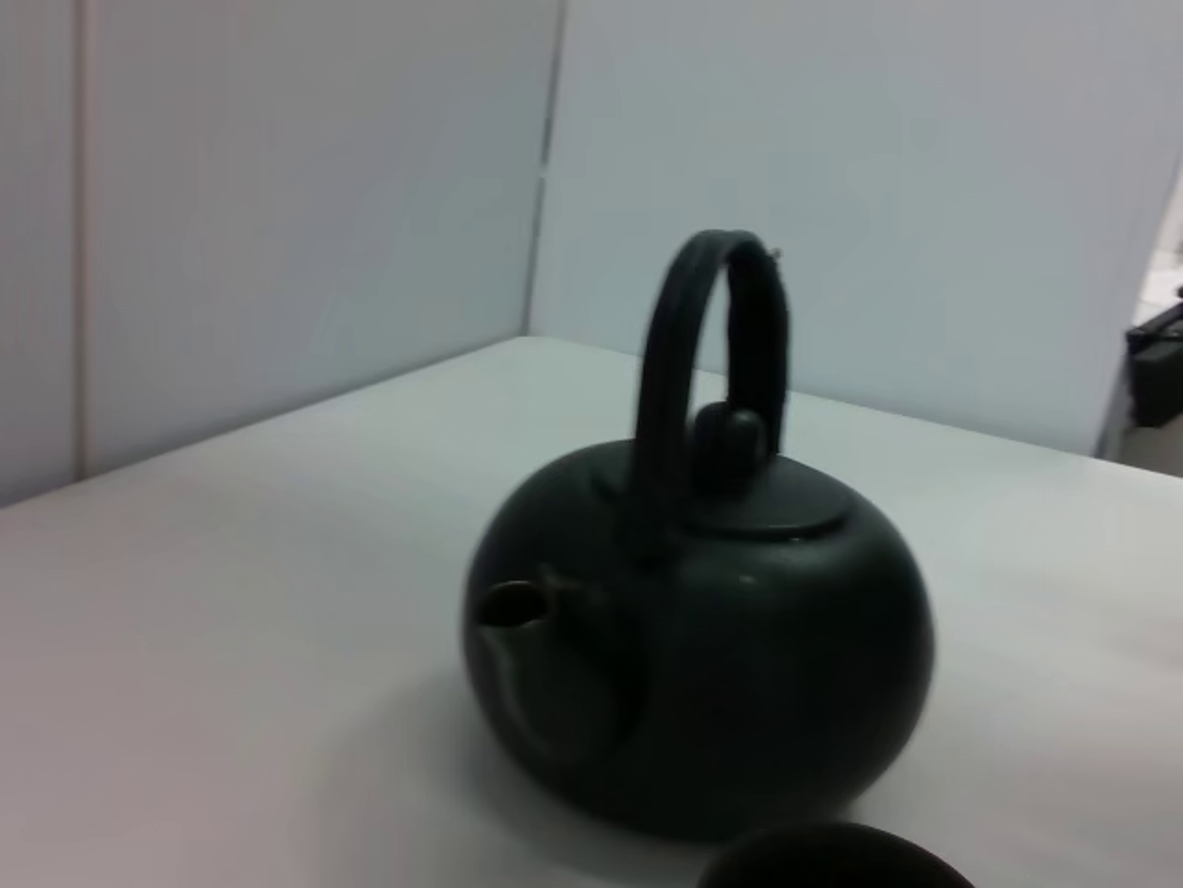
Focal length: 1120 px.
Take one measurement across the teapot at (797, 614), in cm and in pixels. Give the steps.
Actual size ≈ 11.7 cm
Edges: (568, 455), (923, 702)
Size in the image = √((923 - 568)² + (702 - 455)²) = 432 px
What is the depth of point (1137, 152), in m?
0.656
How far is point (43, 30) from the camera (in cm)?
42.0
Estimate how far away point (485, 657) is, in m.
0.297
